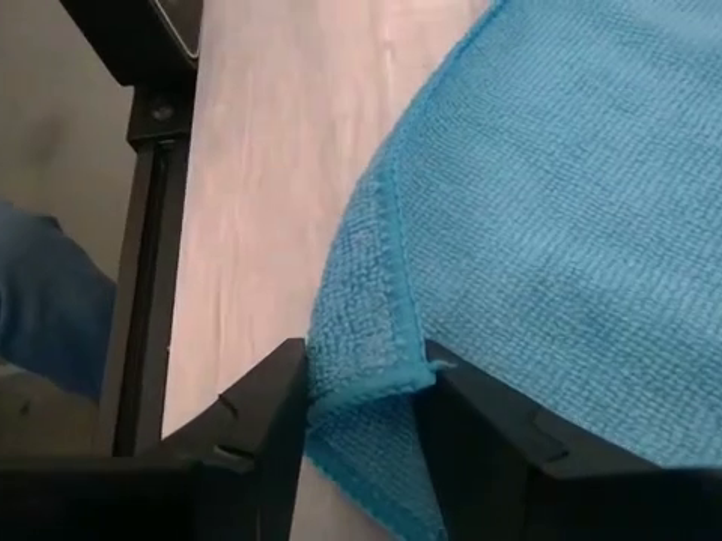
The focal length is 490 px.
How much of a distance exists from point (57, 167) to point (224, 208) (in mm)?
1238

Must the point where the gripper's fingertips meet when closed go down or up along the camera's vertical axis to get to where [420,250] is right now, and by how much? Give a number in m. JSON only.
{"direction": "up", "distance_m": 0.024}

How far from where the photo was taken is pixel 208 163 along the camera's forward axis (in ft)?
0.501

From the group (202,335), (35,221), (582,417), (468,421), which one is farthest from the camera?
(35,221)

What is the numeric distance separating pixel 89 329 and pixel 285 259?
616 millimetres

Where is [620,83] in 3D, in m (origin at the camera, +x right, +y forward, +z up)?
(0.069, 0.136, 0.050)

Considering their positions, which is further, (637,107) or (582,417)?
(637,107)

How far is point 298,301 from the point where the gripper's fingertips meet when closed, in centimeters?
3.0

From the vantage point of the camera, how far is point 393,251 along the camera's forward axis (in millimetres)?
107

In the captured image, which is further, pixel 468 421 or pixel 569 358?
pixel 569 358

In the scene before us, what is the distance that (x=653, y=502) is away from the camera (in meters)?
0.043

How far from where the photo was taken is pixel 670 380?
0.337 feet

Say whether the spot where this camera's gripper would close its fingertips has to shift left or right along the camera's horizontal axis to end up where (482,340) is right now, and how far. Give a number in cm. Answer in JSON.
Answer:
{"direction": "right", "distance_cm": 2.6}

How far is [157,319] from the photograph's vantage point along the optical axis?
0.440 feet

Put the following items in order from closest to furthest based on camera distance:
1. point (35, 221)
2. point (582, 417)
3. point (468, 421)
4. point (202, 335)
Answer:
point (468, 421), point (582, 417), point (202, 335), point (35, 221)

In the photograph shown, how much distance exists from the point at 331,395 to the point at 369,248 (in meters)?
0.034

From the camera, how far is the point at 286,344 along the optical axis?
0.099 m

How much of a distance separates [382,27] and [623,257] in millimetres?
109

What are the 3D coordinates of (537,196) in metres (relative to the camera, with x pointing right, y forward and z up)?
(0.043, 0.124, 0.018)

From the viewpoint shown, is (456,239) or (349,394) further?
(456,239)

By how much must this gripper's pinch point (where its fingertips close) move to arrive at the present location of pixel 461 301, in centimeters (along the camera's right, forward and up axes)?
(2.2, 0.4, 1.2)

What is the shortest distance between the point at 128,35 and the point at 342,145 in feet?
0.252

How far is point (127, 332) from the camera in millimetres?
133

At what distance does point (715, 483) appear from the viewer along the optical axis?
0.037 m

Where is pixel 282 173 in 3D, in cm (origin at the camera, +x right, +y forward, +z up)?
(-2.5, 14.8, 3.0)

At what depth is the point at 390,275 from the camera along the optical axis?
4.09 inches
